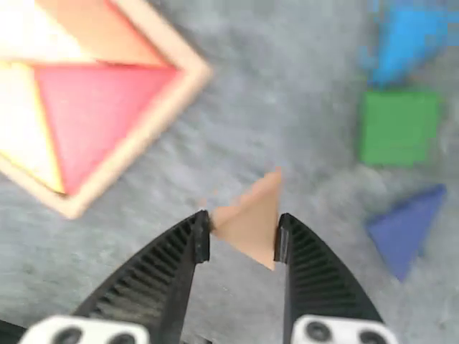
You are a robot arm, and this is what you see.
the green square real width (centimetres): 3.7
3D dist the small peach triangle located at (x=251, y=216) to the green square located at (x=398, y=128) (centimetres): 9.1
the light-blue triangle located at (x=405, y=39) / the dark-blue triangle located at (x=405, y=226) distance (centimetres): 10.4
